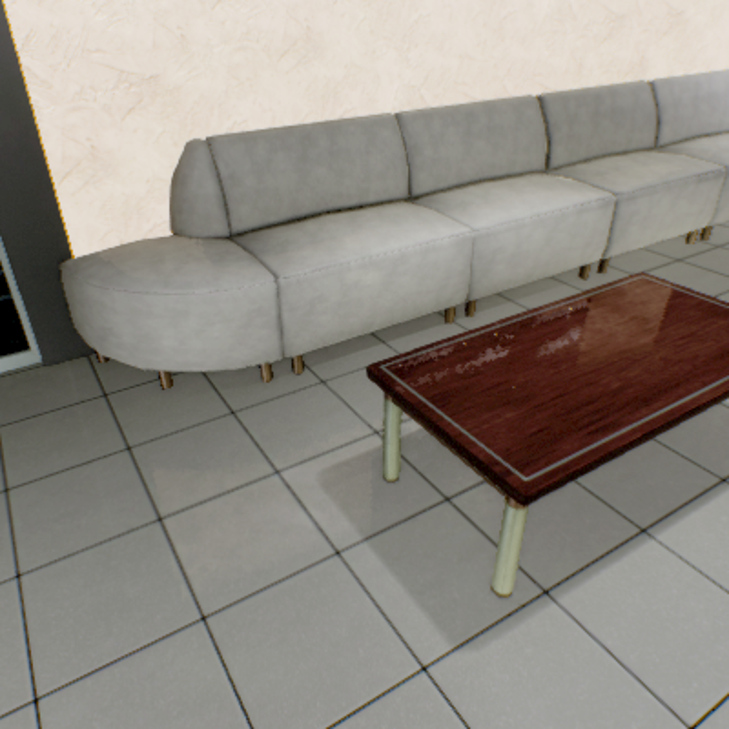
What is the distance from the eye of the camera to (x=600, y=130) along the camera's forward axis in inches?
173

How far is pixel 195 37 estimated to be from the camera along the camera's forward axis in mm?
2889

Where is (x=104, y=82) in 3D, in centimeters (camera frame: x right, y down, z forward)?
(-126, -137, 275)

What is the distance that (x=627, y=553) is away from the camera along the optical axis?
210 centimetres

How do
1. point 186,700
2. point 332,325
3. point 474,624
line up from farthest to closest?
point 332,325
point 474,624
point 186,700

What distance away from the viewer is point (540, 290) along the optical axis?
399 cm

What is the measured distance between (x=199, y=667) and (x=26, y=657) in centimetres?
54

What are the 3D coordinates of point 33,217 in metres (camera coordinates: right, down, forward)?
(-1.65, -0.73, 2.81)

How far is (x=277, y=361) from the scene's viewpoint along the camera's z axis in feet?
10.5

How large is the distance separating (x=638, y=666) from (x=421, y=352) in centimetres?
120

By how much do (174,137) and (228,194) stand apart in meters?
0.42

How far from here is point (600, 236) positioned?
392 cm

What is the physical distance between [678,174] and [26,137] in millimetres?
4084

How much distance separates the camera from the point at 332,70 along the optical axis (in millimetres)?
3358

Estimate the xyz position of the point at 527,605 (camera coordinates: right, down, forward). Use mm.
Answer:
(521, 778, 1917)

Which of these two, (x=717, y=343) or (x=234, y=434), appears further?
(x=234, y=434)

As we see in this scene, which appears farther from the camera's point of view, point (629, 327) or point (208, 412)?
point (208, 412)

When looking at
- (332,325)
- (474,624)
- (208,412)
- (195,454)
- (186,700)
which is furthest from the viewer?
(332,325)

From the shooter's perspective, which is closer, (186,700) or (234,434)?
(186,700)

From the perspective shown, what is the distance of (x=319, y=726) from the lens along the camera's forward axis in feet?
5.21

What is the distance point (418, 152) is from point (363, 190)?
0.46m

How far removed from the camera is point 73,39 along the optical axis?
8.57 feet

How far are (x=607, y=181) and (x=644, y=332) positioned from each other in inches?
80.9
